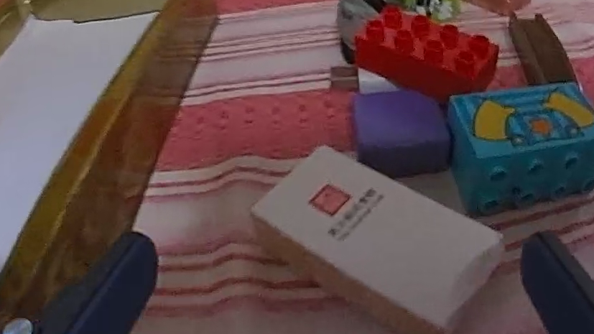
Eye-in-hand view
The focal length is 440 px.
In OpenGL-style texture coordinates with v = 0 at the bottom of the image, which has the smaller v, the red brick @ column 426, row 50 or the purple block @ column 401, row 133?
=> The purple block.
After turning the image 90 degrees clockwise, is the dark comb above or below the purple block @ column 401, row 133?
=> Below.
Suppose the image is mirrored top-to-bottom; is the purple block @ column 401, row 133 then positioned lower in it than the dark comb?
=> No.
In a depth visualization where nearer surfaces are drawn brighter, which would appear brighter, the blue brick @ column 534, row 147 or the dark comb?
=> The blue brick.
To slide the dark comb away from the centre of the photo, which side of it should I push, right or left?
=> Left.
